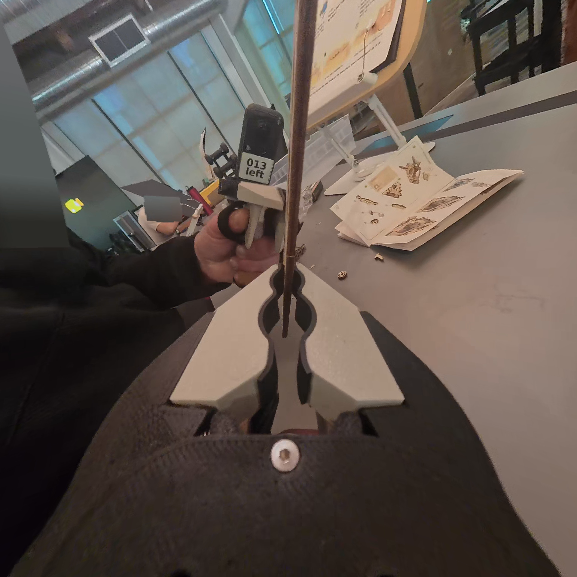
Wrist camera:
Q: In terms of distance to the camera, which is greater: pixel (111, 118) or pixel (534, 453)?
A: Pixel (111, 118).
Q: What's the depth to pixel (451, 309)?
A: Approx. 21.0 cm.
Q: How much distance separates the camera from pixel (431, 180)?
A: Approx. 36.0 cm.
